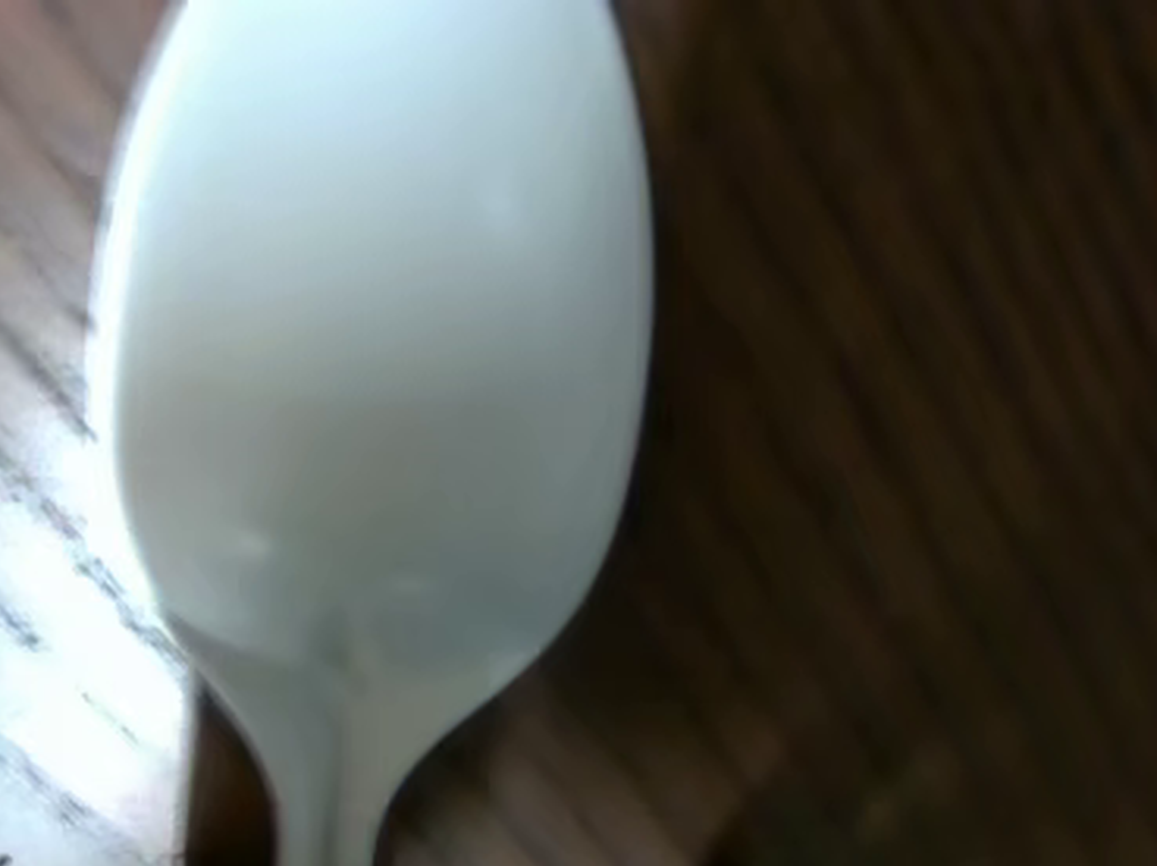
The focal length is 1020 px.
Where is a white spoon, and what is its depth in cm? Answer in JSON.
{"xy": [371, 340], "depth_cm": 6.7}
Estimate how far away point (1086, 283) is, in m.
0.072
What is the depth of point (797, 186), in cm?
7.0
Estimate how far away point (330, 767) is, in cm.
8.3
